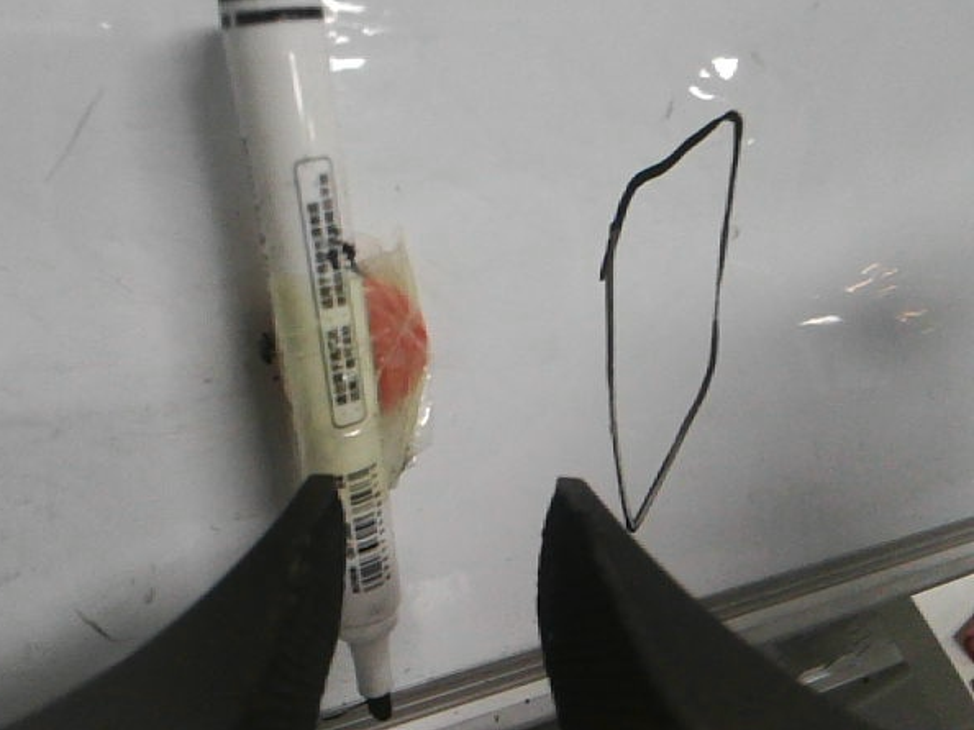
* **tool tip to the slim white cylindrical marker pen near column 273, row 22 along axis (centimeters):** 2.8
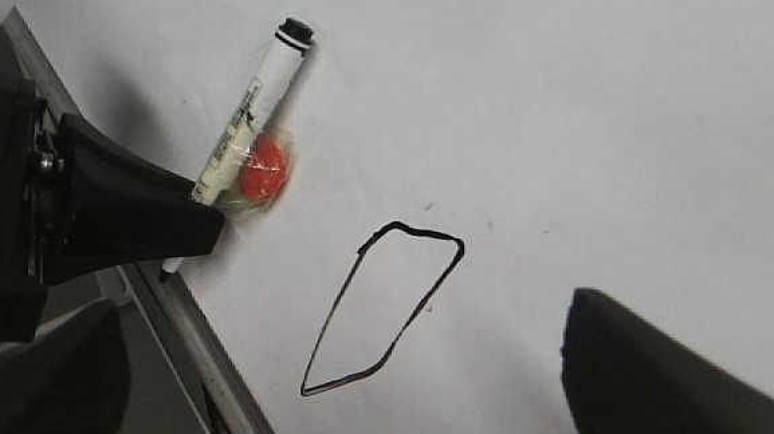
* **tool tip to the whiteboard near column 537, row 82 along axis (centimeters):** 11.2
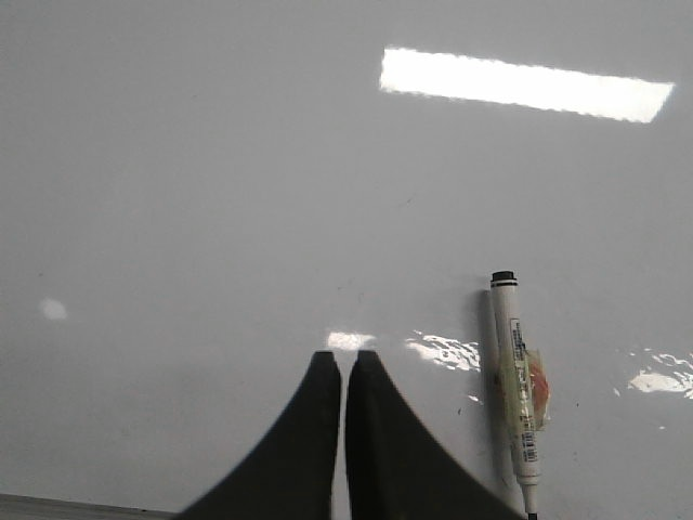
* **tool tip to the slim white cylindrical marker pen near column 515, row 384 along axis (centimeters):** 15.7
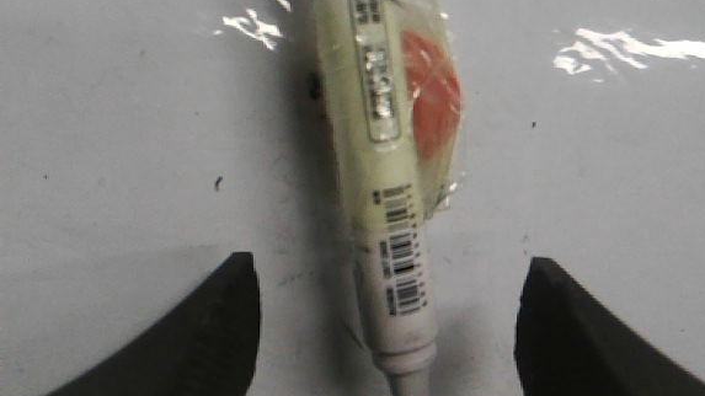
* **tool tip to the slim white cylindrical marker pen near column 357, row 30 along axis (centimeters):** 1.0
